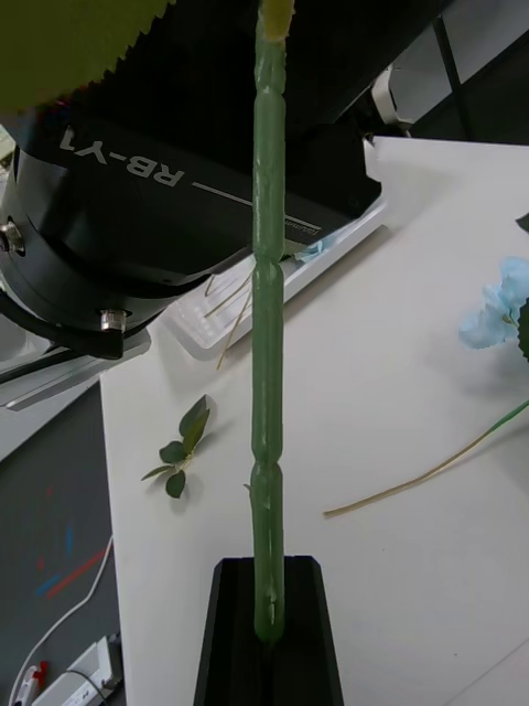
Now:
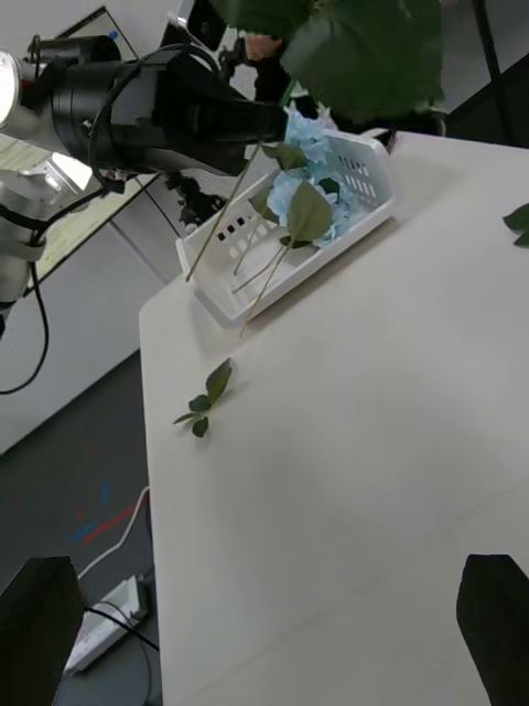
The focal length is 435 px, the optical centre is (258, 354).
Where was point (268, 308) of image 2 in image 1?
[247, 333]
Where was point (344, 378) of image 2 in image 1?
[350, 418]
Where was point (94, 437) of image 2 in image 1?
[56, 476]
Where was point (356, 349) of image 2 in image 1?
[361, 380]
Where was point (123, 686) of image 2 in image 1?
out of view
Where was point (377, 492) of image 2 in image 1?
[416, 574]
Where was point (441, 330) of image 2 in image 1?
[465, 354]
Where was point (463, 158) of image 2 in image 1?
[455, 159]
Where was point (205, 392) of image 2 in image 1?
[179, 438]
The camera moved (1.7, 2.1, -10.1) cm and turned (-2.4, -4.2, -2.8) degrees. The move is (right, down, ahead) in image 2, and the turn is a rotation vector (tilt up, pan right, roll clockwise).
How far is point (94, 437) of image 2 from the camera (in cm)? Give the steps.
In image 1: (56, 476)
Lens distortion: small
Corrected for the turn = (56, 476) rotated by (2.4, 4.2, 2.8) degrees = (90, 444)
Shift in y = 444 - 437 = 7 px, too small to triangulate
Depth by eye: about 239.3 cm
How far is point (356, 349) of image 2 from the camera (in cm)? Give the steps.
In image 1: (361, 380)
Lens distortion: small
Corrected for the turn = (361, 380) rotated by (2.4, 4.2, 2.8) degrees = (394, 368)
Shift in x = 394 - 356 = 38 px
Pixels from centre = 394 - 258 = 136 px
Depth = (focal length * move right - pixels from centre * move ahead) / shift = (435 * 1.7 - 136 * (-10.1)) / 38 = (739.5 - (-1373.6)) / 38 = 2113.1 / 38 = 55.6 cm
